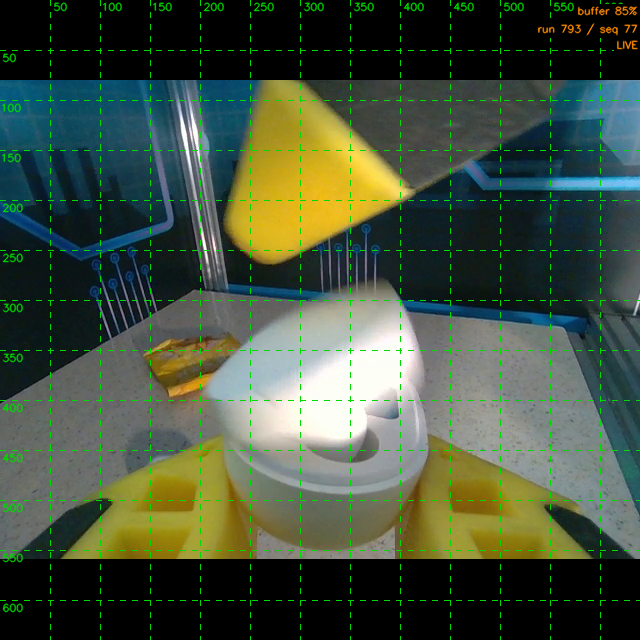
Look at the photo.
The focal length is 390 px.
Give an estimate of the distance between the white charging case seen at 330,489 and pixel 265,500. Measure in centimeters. approximately 1.2 cm
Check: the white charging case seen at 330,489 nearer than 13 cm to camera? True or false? true
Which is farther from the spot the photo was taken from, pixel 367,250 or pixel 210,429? pixel 367,250
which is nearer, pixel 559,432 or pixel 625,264 pixel 559,432
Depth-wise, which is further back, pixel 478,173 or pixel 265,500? pixel 478,173
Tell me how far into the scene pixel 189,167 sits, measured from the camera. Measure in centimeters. approximately 76.0 cm
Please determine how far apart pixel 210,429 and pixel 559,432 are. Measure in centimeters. approximately 37.3 cm
